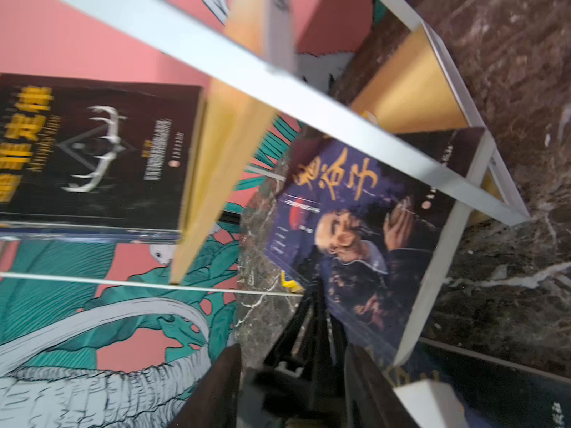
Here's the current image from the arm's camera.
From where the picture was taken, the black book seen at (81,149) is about 23.5 cm away.
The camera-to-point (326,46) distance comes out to 41.5 cm.
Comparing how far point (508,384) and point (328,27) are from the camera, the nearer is point (508,384).
